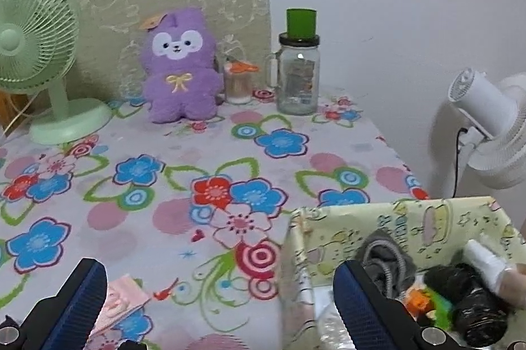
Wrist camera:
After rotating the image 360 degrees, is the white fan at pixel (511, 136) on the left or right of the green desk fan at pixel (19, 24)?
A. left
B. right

B

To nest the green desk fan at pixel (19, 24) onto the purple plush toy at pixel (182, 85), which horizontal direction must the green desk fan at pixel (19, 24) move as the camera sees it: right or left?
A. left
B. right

B

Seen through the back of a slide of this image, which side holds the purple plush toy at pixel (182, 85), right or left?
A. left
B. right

B

